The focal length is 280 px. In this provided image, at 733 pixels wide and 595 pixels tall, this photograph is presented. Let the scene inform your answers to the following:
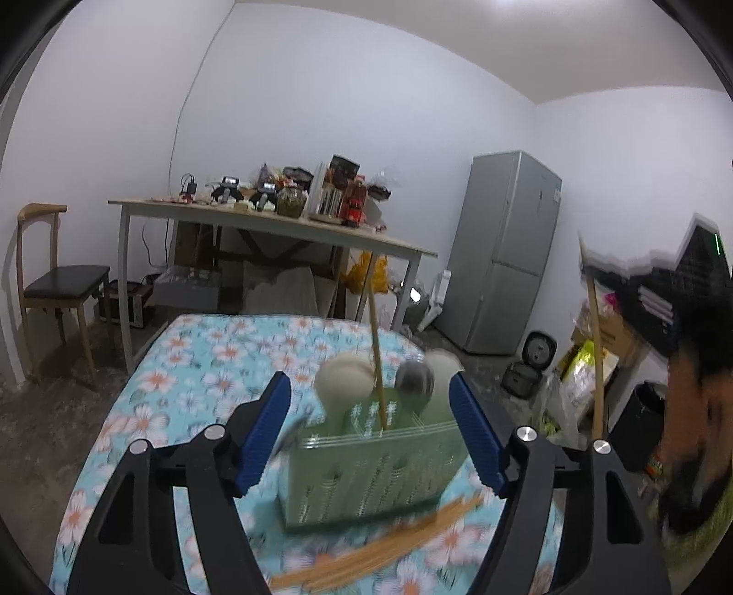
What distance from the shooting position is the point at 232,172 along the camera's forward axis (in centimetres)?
177.9

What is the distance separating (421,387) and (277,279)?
1.28 m

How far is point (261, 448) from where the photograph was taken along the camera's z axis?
0.08 meters

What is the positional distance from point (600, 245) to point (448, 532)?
7.264ft

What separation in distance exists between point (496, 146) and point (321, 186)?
1.93 metres

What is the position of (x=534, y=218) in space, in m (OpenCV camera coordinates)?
(1.267, -0.682, 1.781)

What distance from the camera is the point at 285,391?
11.1 cm

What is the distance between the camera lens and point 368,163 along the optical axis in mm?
1992

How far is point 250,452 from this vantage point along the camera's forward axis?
7.3 centimetres

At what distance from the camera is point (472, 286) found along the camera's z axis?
6.711 ft

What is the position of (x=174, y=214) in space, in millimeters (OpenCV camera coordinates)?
(-628, -307, 728)

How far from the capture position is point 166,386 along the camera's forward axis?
316 mm

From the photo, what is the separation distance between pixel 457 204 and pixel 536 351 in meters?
1.41

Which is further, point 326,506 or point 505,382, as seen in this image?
point 505,382

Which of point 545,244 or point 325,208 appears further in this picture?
point 545,244

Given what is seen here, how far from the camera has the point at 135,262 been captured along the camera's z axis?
1535 mm

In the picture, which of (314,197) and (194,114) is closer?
(314,197)
